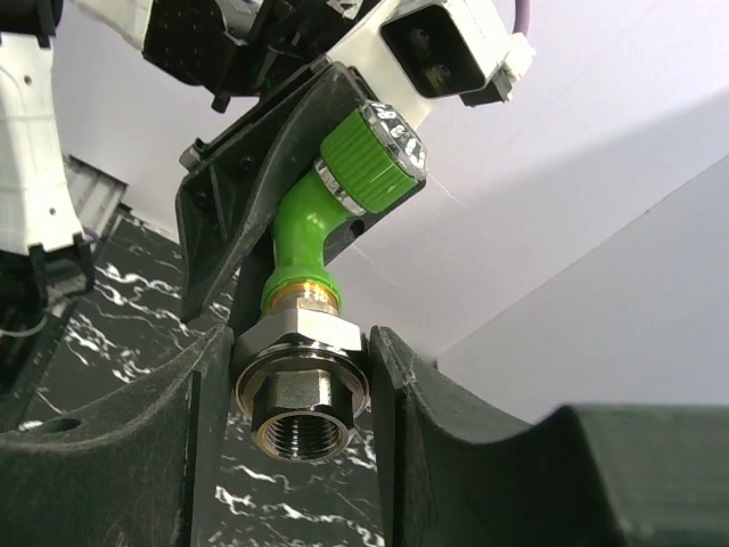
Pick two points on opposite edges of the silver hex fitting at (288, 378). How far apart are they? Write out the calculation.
True size ≈ 3.5 cm
Edges: (236, 382), (364, 374)
Size in the image = √((364 - 236)² + (382 - 374)²) = 128 px
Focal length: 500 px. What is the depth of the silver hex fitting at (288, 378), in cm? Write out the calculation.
Depth = focal length · true size / size in the image = 500 · 3.5 / 128 = 13.7 cm
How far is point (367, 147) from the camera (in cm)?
18.2
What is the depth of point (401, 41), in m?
0.21
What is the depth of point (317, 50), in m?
0.28
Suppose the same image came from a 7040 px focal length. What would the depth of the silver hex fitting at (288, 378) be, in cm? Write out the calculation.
Depth = focal length · true size / size in the image = 7040 · 3.5 / 128 = 192.5 cm
